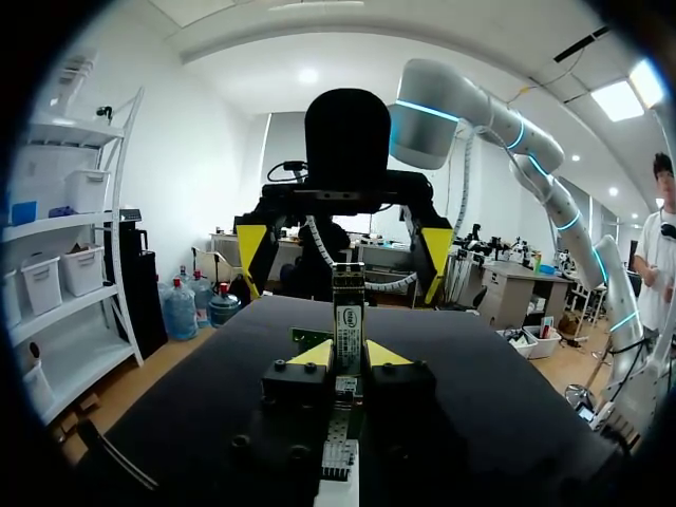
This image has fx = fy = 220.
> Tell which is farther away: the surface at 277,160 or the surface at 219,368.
the surface at 277,160
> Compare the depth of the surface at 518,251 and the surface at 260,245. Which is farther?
the surface at 518,251
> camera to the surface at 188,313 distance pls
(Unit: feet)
4.5 feet
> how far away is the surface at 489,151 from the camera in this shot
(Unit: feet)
8.1 feet
